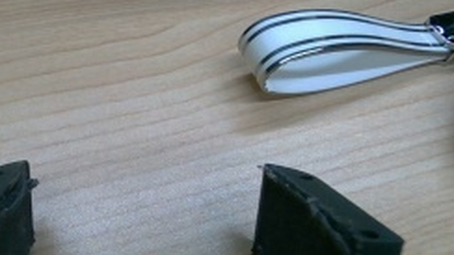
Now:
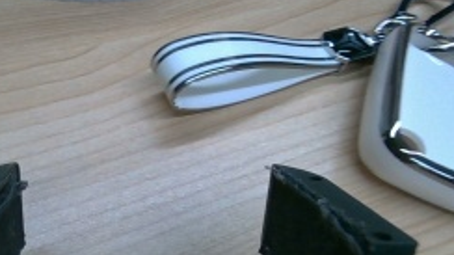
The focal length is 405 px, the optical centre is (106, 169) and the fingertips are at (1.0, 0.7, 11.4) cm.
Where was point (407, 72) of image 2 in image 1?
out of view
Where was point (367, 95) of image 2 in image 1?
out of view
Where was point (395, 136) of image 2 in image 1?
out of view
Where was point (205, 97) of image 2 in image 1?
[298, 81]
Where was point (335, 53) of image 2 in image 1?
[445, 38]
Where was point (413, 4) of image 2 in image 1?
out of view
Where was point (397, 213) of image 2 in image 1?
out of view
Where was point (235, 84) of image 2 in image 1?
[330, 68]
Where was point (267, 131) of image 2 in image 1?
[363, 121]
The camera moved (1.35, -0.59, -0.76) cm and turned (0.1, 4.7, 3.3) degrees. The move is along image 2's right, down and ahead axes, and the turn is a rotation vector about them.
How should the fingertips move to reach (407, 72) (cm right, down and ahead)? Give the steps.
Match in image 1: out of view, so can't triangulate
Estimated depth ≈ 13.9 cm
Right of the camera ≈ 10.5 cm
Down from the camera ≈ -3.4 cm
Offset = (right, down, depth) − fingertips = (10.5, -3.4, 13.9) − (1.0, 0.7, 11.4) = (9.5, -4.1, 2.5) cm
Between the fingers? no
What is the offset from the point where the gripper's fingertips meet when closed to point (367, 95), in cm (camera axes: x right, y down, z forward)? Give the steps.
Match in image 1: out of view, so can't triangulate
Estimated depth ≈ 14.0 cm
Right of the camera = (x − centre x) × depth ÷ focal length = (367 − 106) × 14.0 ÷ 405 = 9.0 cm
Down from the camera = (y − centre y) × depth ÷ focal length = (95 − 169) × 14.0 ÷ 405 = -2.6 cm
Offset = (right, down, depth) − fingertips = (9.0, -2.6, 14.0) − (1.0, 0.7, 11.4) = (8.0, -3.3, 2.6) cm
Between the fingers? no
